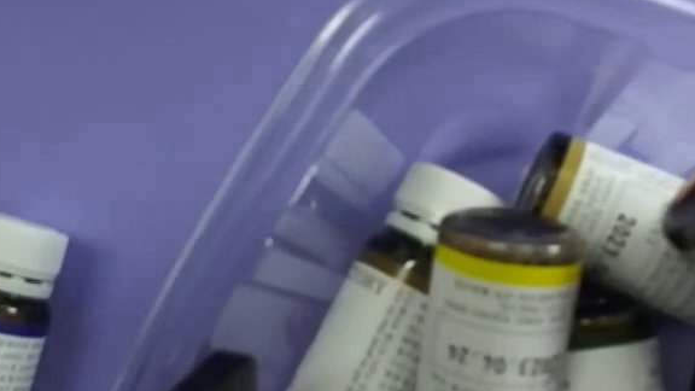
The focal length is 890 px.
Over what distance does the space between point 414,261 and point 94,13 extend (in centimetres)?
9.5

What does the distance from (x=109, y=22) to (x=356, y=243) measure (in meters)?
0.07

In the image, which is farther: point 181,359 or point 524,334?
point 181,359

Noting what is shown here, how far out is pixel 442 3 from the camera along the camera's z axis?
0.634 ft

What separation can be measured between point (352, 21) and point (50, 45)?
69mm

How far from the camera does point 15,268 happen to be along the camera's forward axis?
0.17 metres

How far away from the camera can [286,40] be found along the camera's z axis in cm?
19.5

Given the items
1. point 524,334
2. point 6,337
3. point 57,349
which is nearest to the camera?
point 524,334

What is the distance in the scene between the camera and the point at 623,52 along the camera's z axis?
0.619 ft

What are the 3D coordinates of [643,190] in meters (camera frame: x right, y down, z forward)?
(0.049, -0.001, 0.151)

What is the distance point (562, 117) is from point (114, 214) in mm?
98

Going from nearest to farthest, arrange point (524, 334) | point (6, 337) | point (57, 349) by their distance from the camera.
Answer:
1. point (524, 334)
2. point (6, 337)
3. point (57, 349)

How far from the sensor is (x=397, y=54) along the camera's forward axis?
0.632 feet

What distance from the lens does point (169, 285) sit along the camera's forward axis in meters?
0.19

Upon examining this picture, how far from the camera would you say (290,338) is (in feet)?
0.61

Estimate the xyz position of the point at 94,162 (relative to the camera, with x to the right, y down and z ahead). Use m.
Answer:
(-0.057, -0.007, 0.195)

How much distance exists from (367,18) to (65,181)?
7.6 cm

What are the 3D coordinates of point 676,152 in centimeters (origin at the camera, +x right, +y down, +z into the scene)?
(6.6, -0.8, 18.5)

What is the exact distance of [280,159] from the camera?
192 millimetres

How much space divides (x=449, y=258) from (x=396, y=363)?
0.03 meters

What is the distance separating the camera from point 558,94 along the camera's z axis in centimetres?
18.9

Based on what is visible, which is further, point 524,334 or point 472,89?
point 472,89

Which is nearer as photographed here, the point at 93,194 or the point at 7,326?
the point at 7,326
